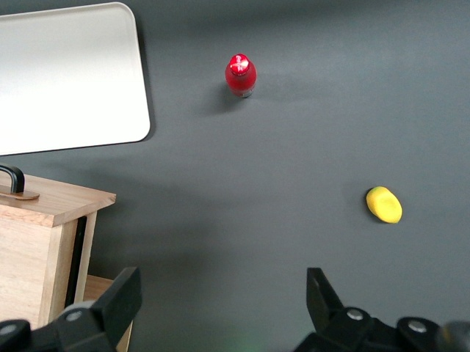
(1) How far must the jaws travel forward to reach the level of the handle at pixel (17, 175)?
Solution: I'd say 198 mm.
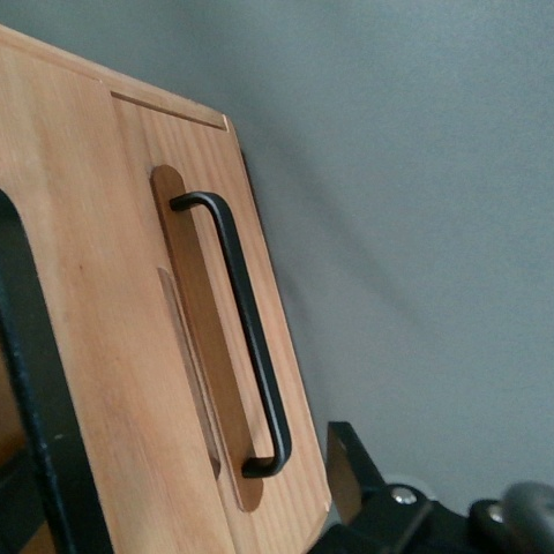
(2) How far must the jaws travel forward to reach the level of the handle at pixel (257, 468)?
Solution: I'd say 78 mm.
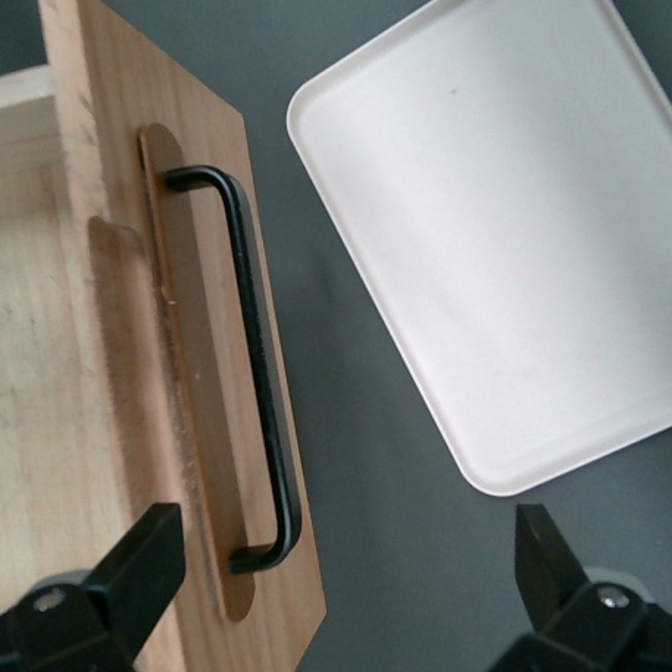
(3) How far must the jaws travel forward to reach the level of the handle?
Solution: I'd say 69 mm.
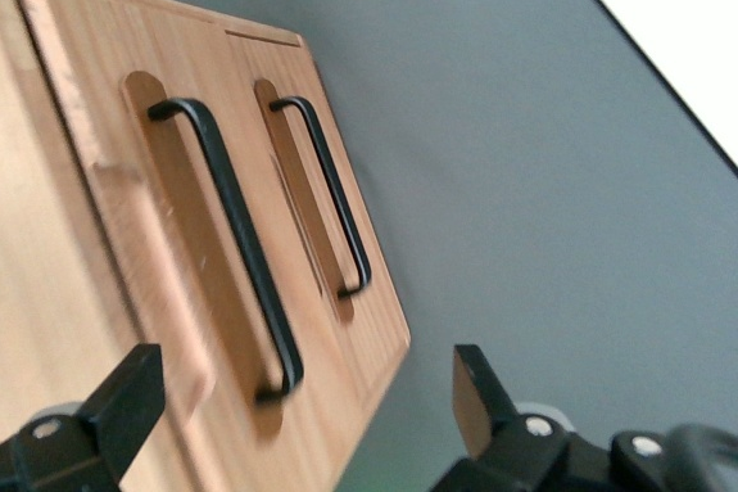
(4) How far must the jaws travel forward to reach the level of the handle at pixel (200, 116)?
Solution: I'd say 106 mm.
